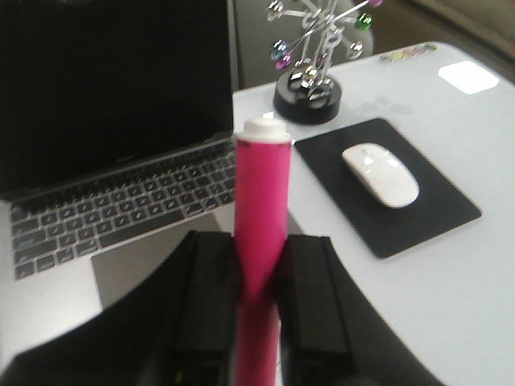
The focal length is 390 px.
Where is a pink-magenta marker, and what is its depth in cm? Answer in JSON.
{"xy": [263, 149], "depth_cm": 9.7}
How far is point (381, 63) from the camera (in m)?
0.74
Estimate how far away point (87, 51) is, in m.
0.42
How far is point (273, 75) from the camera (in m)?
0.84
